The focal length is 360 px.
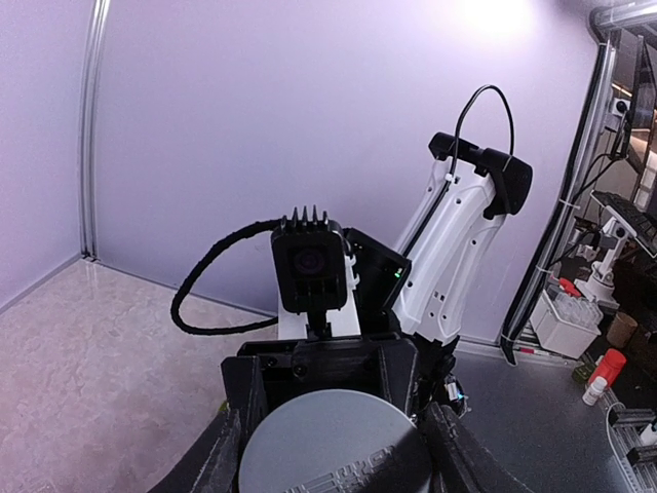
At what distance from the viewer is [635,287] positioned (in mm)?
2727

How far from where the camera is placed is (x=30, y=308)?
0.515 meters

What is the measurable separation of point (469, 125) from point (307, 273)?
544 mm

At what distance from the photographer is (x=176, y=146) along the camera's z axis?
0.673 m

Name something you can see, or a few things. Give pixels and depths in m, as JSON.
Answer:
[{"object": "grey cap", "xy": [329, 437], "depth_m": 0.082}]

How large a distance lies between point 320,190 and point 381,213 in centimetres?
12.2

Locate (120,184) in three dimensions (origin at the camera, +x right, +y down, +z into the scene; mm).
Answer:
(-472, -141, 719)

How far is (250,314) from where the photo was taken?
27.12 inches

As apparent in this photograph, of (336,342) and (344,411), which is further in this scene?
(336,342)

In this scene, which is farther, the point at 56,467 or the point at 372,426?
the point at 56,467

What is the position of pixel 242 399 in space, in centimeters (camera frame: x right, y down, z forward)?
(-4.3, 7.4, 16.4)

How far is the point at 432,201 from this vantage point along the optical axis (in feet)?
1.176

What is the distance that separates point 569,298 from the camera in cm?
73.0

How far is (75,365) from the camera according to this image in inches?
17.69

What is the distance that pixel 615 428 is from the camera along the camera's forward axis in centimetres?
51.0

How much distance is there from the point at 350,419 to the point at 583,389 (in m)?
0.824

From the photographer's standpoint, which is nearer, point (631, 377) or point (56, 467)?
point (56, 467)

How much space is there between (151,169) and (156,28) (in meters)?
0.301
